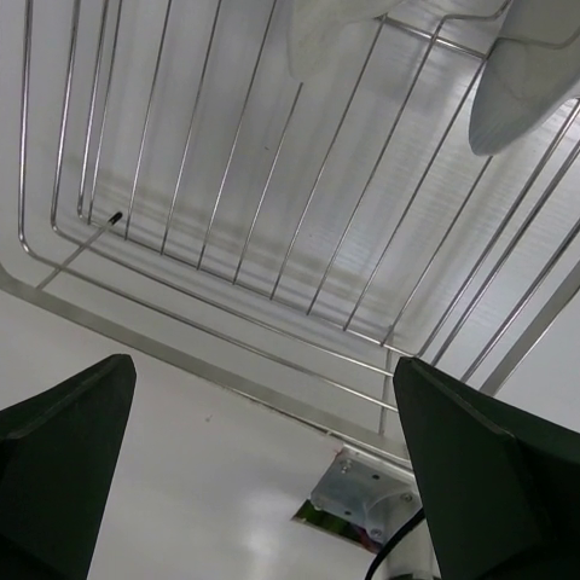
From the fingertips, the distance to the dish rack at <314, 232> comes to 8.2 in.
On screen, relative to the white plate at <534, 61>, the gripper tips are lower.
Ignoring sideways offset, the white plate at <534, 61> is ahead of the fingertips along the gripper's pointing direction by 5.1 in.
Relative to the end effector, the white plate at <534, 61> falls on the right.
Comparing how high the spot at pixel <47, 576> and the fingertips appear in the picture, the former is lower.
